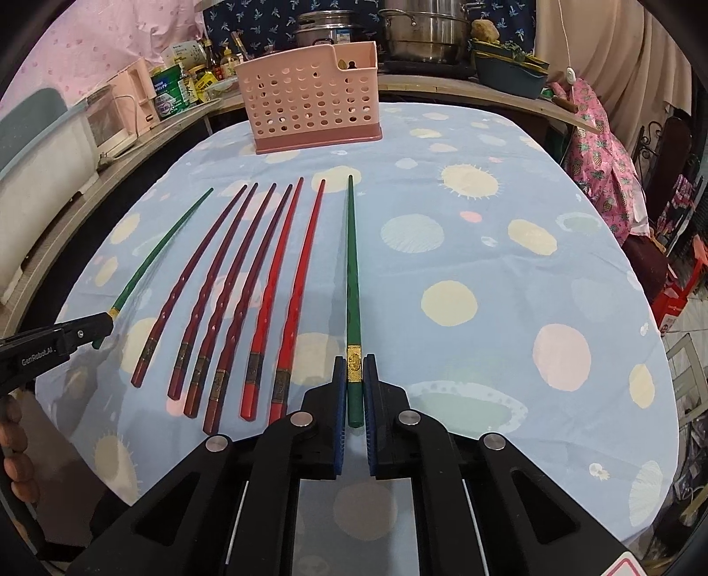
Need depth of the pink perforated utensil holder near (309, 102) from the camera. (Unit: centimetres) Return JSON.
Answer: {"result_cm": 28.4}
Give me the range from the camera to the point at (347, 493). (Unit: centimetres) Return JSON.
Answer: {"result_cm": 10.5}
Which lies at a shorter distance from the camera: the point at (555, 283) or the point at (348, 171)? Return JSON.
Answer: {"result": "point at (555, 283)"}
Tell me how far into the scene the point at (563, 265) sits, measured from the camera. (Unit: centimetres) Return JSON.
Answer: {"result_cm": 17.2}
distance from the point at (555, 283) to the pink perforated utensil holder near (309, 102)? (Unit: centimetres) Return JSON.
Answer: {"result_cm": 33.9}
Is it the point at (303, 79) or the point at (153, 443) that's closer to the camera? Return JSON.
Answer: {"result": "point at (153, 443)"}
What's the distance to the point at (421, 341) from the camera position? (Unit: centimetres) Return JSON.
Answer: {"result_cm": 15.1}
Now find how far the point at (153, 443) is from the point at (347, 493). (Unit: centimetres) Return JSON.
Answer: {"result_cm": 12.6}
